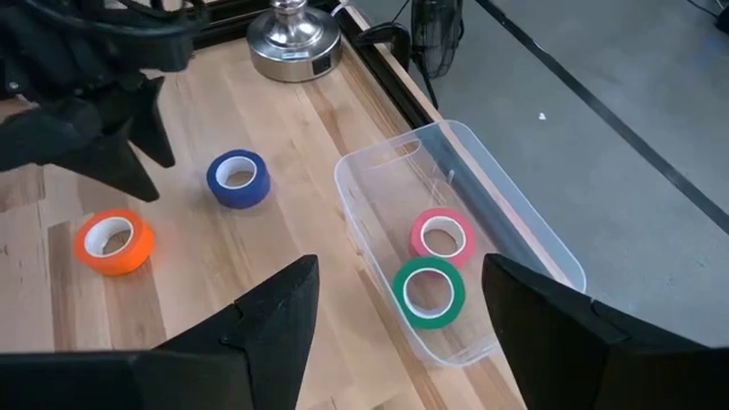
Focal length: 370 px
**Question:** A scan reads the image's pixels row by row starting from the bottom. Which does it reach first, the green roll seen at [424, 319] or the red tape roll seen at [444, 220]?
**Answer:** the green roll

**Question:** Would shifting the blue roll seen at [239, 197] to the right, in the camera's view, reduce its clearance from the red tape roll seen at [444, 220]?
**Answer:** yes

**Question:** To get rid of the blue roll seen at [239, 197] with a single half-width crop, which side should I cut away, right or left?
**Answer:** left

